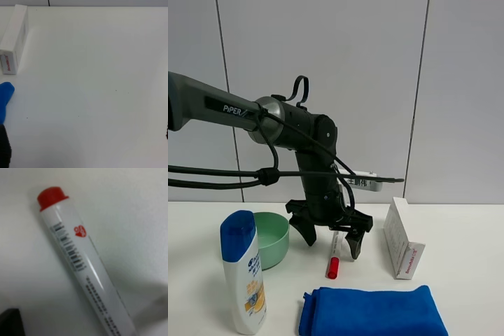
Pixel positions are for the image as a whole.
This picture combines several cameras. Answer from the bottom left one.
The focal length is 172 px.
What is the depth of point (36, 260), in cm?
9.6
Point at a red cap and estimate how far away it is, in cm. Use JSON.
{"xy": [51, 197], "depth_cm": 8.2}
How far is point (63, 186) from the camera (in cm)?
9.3
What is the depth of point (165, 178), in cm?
9.8
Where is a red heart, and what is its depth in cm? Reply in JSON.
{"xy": [80, 231], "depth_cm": 8.5}
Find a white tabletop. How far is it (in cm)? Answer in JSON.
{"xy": [155, 220], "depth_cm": 10.2}
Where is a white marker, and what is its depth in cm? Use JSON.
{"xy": [80, 262], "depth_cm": 8.7}
